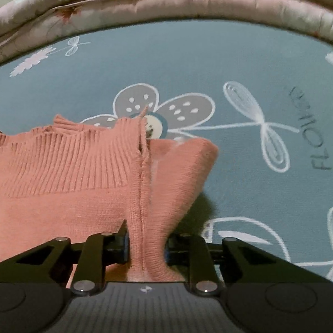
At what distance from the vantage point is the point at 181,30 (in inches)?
14.50

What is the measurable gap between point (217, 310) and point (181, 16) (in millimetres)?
541

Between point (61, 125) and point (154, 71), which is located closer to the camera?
point (61, 125)

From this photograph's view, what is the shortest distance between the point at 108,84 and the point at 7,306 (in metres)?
0.306

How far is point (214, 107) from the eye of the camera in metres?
0.234

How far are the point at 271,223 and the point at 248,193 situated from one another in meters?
0.035

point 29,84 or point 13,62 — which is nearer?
point 29,84

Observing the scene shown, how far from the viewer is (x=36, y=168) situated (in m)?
0.181

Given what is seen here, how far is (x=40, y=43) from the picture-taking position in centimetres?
46.2

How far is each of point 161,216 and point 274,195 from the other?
4.80 inches

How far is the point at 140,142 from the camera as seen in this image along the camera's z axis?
0.174 metres

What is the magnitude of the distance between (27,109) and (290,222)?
0.406 metres

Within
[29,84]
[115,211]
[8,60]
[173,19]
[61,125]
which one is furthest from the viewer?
[8,60]

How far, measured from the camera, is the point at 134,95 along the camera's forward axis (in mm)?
265

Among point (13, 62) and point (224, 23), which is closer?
point (224, 23)

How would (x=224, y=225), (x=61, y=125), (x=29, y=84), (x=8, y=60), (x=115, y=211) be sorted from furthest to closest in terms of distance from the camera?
(x=8, y=60) → (x=29, y=84) → (x=61, y=125) → (x=224, y=225) → (x=115, y=211)

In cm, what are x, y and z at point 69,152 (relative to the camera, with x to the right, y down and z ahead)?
(-10.2, -1.6, 20.1)

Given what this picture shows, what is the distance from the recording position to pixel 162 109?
243mm

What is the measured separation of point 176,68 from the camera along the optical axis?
288mm

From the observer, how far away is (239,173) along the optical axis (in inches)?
7.35

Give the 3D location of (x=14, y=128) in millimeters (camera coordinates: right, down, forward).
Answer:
(-249, -68, 272)

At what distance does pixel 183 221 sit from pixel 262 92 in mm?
198

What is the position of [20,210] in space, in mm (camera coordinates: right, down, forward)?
(-128, 37, 146)
